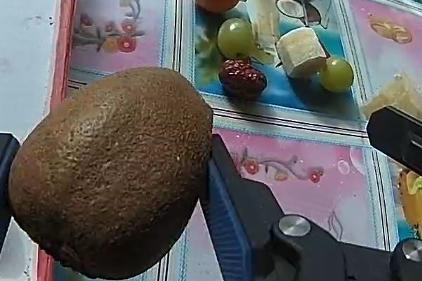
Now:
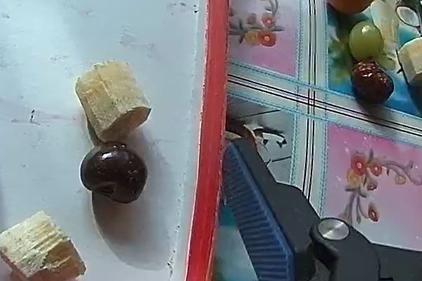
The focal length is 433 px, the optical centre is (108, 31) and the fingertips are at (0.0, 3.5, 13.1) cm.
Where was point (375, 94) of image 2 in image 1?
[246, 91]
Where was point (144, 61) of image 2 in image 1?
out of view
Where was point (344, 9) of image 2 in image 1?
[212, 8]
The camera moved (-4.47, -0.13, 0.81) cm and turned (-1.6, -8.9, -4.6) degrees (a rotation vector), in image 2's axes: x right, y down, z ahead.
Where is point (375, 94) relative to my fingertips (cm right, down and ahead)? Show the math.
Match in image 1: (246, 91)
Lens distortion: too large to triangulate
Estimated depth ≈ 21.8 cm
Right of the camera ≈ 15.8 cm
Down from the camera ≈ 3.7 cm
From the fingertips = (right, down, depth) − fingertips = (15.8, 3.7, 21.8) − (0.0, 3.5, 13.1) = (15.8, 0.2, 8.7) cm
Between the fingers? no
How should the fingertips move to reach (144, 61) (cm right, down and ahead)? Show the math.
Match in image 1: out of view, so can't triangulate
Estimated depth ≈ 22.6 cm
Right of the camera = (x − centre x) × depth / focal length = (144 − 108) × 22.6 / 433 = 1.9 cm
Down from the camera = (y − centre y) × depth / focal length = (61 − 31) × 22.6 / 433 = 1.6 cm
From the fingertips = (right, down, depth) − fingertips = (1.9, 1.6, 22.6) − (0.0, 3.5, 13.1) = (1.9, -1.9, 9.5) cm
Between the fingers? no
